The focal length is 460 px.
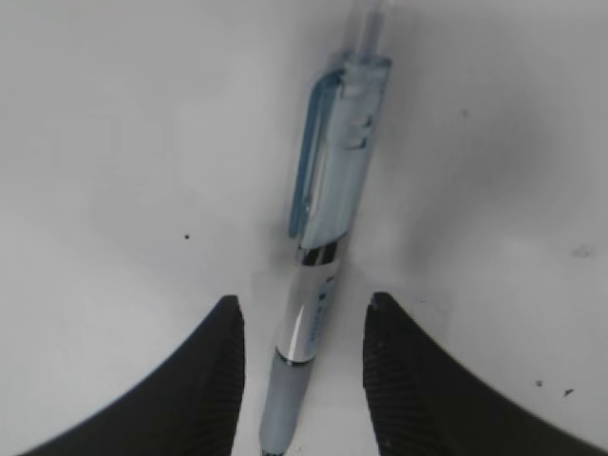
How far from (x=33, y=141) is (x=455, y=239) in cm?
11.3

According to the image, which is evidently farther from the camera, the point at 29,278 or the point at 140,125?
the point at 29,278

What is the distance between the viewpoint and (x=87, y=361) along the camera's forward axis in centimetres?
15.6

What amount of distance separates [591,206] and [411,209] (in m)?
0.04

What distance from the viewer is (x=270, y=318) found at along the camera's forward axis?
0.14m

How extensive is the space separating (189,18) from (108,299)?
87 mm

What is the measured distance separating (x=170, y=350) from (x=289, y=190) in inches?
2.74

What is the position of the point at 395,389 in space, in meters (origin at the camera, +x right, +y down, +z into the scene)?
(0.017, 0.034, 0.089)

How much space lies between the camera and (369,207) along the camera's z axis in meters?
0.12

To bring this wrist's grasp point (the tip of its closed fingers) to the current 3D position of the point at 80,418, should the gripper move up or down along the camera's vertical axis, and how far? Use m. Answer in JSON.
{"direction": "down", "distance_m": 0.049}

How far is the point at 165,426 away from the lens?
66 mm

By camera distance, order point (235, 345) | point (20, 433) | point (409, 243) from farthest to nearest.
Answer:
point (20, 433)
point (409, 243)
point (235, 345)

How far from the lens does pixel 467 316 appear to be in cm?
13.4

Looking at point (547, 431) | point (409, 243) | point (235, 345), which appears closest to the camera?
point (547, 431)

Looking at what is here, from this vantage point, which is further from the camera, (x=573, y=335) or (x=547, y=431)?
(x=573, y=335)

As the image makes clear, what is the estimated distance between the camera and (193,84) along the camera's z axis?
11.2 centimetres

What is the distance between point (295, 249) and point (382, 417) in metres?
0.05

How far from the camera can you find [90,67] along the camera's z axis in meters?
0.11

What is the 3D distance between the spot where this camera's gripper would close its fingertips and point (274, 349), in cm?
3.1

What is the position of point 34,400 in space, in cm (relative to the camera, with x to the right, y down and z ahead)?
(-9.7, 6.8, 16.7)

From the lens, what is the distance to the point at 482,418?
6.7 centimetres

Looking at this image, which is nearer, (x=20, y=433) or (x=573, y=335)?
(x=573, y=335)

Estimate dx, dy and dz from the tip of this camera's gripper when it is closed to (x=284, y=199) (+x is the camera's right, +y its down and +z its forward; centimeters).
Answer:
(-0.4, -2.8, 0.1)

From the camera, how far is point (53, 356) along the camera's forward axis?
0.16 meters

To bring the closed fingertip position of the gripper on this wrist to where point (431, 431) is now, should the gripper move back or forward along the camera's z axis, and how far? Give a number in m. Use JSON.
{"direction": "back", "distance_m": 0.055}

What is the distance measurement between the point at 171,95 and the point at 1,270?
80mm

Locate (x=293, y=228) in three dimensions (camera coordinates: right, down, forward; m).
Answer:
(-0.003, 0.005, 0.119)
